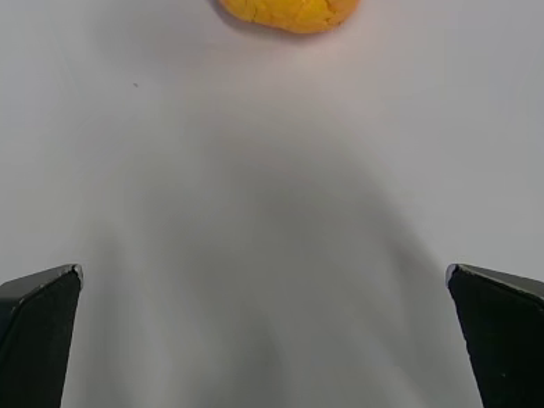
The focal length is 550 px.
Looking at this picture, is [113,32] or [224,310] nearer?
[224,310]

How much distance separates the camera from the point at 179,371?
0.131m

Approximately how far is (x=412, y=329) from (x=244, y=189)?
0.192 ft

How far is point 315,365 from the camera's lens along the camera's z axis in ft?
0.428

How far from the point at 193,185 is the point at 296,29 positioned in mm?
58

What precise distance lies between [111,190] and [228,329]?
5.5cm

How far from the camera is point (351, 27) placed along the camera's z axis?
18.3 centimetres

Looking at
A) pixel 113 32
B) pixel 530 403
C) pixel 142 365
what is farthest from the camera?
pixel 113 32

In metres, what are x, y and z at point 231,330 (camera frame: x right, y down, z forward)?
(-0.010, 0.032, 0.136)

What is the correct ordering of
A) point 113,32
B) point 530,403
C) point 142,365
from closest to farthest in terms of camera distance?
1. point 530,403
2. point 142,365
3. point 113,32

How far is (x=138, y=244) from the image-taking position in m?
0.148

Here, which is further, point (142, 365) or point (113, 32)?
point (113, 32)

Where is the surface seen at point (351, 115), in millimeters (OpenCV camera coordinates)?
(23, -26, 167)

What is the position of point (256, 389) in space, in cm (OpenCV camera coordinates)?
(-0.4, 4.5, 12.8)

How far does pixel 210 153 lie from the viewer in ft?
0.534

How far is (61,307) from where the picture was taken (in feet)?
0.294

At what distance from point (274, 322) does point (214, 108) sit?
0.231 ft

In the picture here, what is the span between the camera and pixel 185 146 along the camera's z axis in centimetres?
16.4

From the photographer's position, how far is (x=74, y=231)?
0.495 ft

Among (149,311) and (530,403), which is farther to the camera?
(149,311)

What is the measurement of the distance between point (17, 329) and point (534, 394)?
0.237 ft

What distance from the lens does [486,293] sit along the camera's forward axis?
3.68 inches
